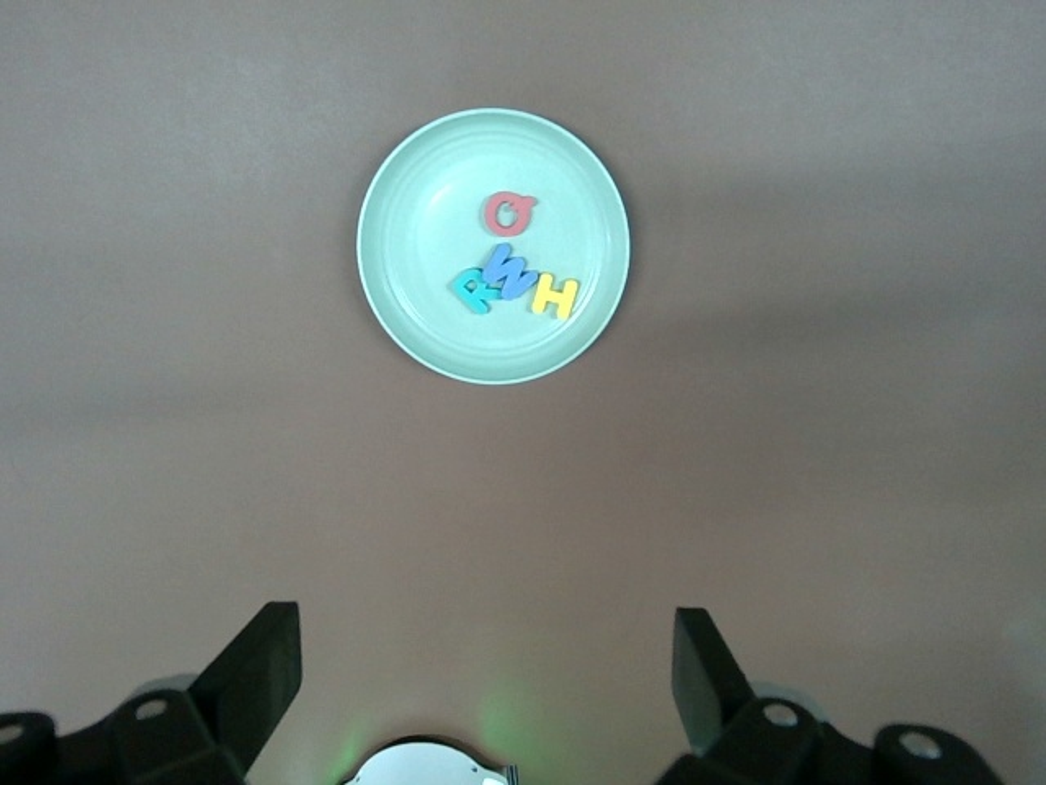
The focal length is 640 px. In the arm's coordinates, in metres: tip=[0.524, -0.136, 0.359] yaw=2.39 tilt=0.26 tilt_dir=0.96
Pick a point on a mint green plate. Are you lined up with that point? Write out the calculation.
Mint green plate: pixel (422, 236)
Going straight down, the gripper lands at: (496, 323)
Gap right in the picture ~ -0.054 m
Gap up in the picture ~ 0.069 m
Picture right, in the arm's axes = (cos(yaw), sin(yaw)) = (cos(2.39), sin(2.39)) = (-0.731, 0.683)
Picture up, in the arm's axes = (-sin(yaw), cos(yaw)) = (-0.683, -0.731)
Move = gap right * picture right + gap up * picture up = -0.054 * (-0.731, 0.683) + 0.069 * (-0.683, -0.731) = (-0.008, -0.087) m
Goal = tip + move = (0.524, -0.136) + (-0.008, -0.087) = (0.516, -0.223) m
Distance to move = sqrt((-0.008)**2 + (-0.087)**2) = 0.087 m
Lined up (within 0.02 m)? 0.087 >= 0.02, so no
